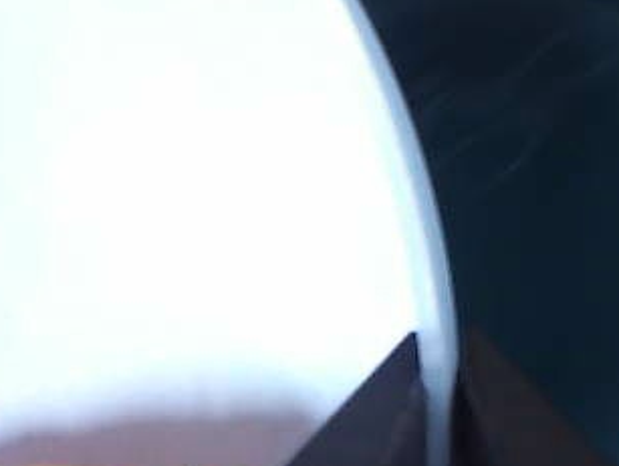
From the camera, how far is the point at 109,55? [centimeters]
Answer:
The point at 109,55 sits about 16.5 centimeters away.
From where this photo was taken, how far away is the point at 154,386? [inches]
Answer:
That's 6.6 inches.
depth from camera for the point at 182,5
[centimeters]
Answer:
Close to 14.9 centimeters.
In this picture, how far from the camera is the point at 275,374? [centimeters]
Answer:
15.0 centimeters, roughly.
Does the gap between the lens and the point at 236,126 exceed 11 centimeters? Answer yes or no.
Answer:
Yes.
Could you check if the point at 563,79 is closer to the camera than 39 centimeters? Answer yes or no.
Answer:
Yes.
